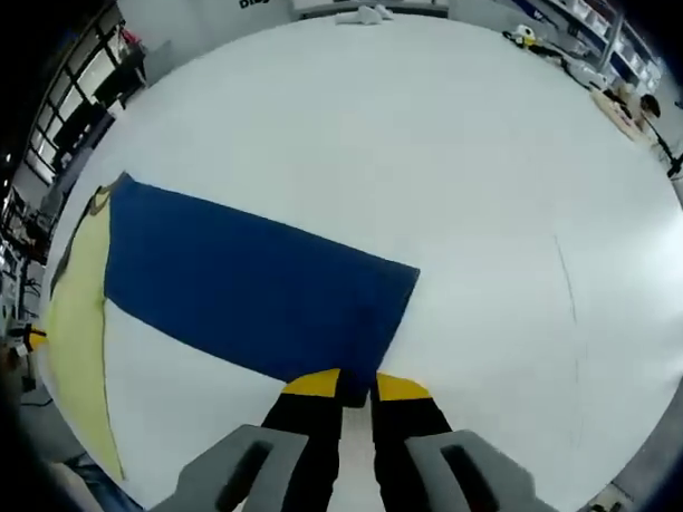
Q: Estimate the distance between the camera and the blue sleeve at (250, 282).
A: About 146 mm.
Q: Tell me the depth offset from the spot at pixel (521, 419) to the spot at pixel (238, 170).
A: About 105 mm.
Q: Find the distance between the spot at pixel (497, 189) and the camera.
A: About 159 mm.
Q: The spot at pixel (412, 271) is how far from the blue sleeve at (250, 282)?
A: About 103 mm.
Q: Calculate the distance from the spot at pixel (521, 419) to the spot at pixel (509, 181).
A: About 191 mm.
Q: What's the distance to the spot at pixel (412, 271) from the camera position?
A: About 141 mm.
